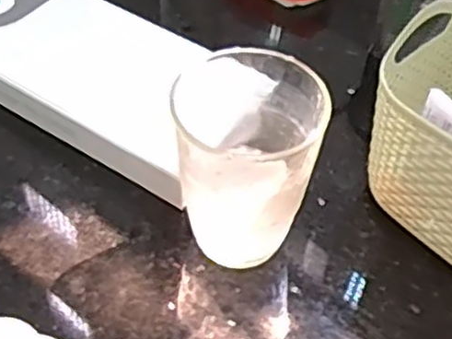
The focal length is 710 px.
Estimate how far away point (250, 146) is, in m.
0.300
